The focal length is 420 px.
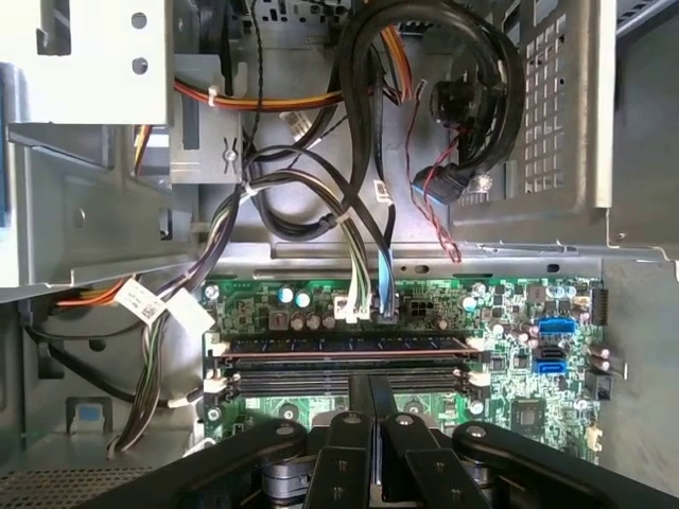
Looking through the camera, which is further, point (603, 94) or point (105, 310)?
point (105, 310)

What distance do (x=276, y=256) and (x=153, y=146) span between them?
0.093 meters

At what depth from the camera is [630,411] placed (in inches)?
9.45

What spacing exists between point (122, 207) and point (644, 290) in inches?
10.29

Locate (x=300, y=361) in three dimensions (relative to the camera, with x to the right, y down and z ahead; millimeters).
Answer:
(-23, 58, 239)

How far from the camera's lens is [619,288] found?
24.9cm

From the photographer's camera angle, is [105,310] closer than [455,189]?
No

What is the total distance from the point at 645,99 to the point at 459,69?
0.102 metres

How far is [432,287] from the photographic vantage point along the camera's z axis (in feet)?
0.827

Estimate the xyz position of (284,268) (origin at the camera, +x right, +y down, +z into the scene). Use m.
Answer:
(-0.033, 0.006, 0.254)

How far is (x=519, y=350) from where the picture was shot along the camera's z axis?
0.843 feet

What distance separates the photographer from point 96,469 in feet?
0.702

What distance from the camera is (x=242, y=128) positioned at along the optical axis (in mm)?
195

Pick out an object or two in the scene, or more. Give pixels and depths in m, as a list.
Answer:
- ram (340, 344): 0.232 m
- metal drive cage (85, 63): 0.096 m
- green motherboard (530, 424): 0.259 m

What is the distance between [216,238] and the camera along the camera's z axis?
21.0cm

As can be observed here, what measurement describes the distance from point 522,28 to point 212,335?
0.709 ft

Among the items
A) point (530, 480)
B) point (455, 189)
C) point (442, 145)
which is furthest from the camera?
point (442, 145)

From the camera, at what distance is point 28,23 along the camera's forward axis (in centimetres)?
9.5
